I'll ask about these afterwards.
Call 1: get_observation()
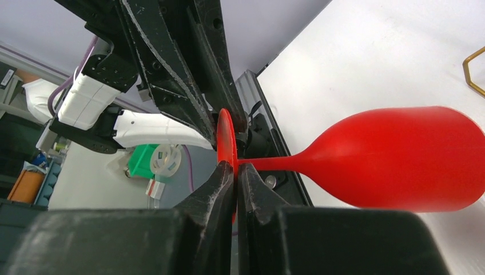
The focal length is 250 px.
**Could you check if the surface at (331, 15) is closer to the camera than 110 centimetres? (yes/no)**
Yes

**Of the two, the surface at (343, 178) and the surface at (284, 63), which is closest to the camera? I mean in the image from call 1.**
The surface at (343, 178)

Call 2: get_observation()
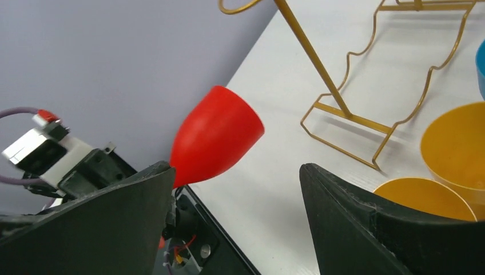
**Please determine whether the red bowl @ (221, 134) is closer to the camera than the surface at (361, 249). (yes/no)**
No

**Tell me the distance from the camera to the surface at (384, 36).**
Roughly 50.1 centimetres

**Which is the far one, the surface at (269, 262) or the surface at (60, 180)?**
The surface at (269, 262)

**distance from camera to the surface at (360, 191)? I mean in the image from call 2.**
Roughly 9.5 centimetres

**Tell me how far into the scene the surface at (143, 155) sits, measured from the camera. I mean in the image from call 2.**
Roughly 77.6 centimetres

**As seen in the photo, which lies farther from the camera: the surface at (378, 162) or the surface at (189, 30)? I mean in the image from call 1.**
The surface at (189, 30)

